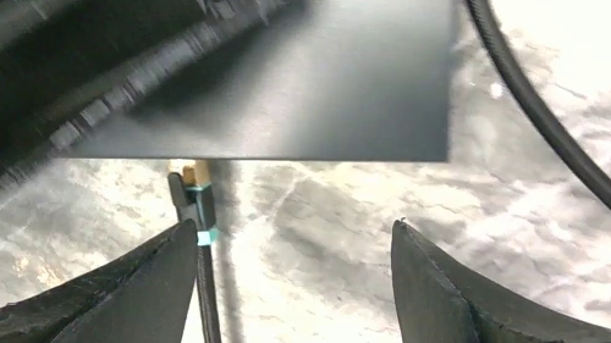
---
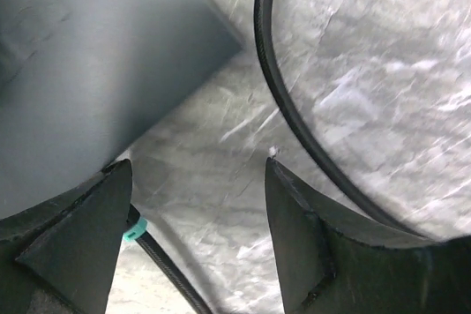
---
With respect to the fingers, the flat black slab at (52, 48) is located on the left.
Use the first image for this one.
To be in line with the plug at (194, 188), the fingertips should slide 33 mm to the left.
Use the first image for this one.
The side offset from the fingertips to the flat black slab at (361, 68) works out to 20 mm to the right.
